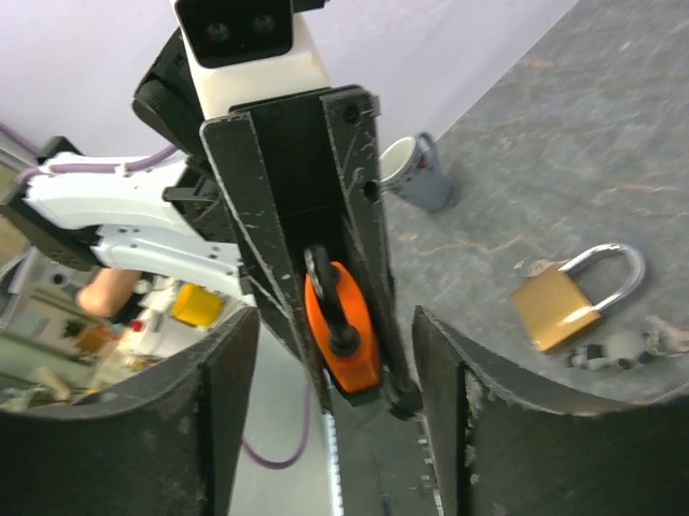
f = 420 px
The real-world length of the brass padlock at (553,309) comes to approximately 0.100 m.
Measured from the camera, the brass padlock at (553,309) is 0.338 m away.
